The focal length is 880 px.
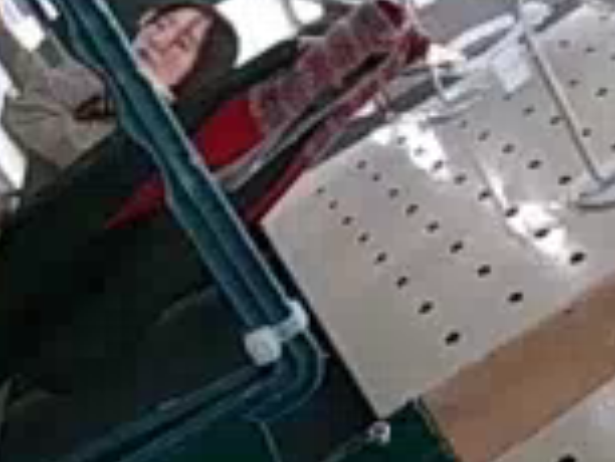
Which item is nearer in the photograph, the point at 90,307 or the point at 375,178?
the point at 90,307

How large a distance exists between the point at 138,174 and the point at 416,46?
0.101 metres

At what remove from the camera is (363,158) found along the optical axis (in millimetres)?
547

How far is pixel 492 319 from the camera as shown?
33.9 cm

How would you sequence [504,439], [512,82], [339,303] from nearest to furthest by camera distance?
[504,439] → [512,82] → [339,303]

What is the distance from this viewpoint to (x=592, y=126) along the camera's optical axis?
16.94 inches

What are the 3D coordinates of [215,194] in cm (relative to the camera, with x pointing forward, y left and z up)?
(19.5, 2.0, 0.8)

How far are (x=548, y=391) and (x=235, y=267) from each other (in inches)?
2.95

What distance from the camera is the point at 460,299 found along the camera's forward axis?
0.364 metres

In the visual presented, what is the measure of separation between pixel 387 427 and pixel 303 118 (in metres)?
0.146

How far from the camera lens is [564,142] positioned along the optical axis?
0.429m

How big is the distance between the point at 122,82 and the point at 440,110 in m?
0.384

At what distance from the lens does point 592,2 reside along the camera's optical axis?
332 millimetres

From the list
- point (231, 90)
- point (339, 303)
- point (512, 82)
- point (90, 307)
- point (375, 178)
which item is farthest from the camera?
point (375, 178)

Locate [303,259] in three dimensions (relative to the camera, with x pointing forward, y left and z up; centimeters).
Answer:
(47.4, 0.1, -1.5)

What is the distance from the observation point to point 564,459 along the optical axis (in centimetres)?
26.4

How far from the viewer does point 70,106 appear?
183.1 centimetres

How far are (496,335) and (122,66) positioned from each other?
19.8 centimetres

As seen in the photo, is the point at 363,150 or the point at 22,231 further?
the point at 363,150

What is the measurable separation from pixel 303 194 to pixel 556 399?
1.290ft

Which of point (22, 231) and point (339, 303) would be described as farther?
point (339, 303)

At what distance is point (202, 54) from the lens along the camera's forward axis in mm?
1958

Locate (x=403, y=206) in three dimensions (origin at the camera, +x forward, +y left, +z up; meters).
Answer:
(0.464, -0.052, 0.013)
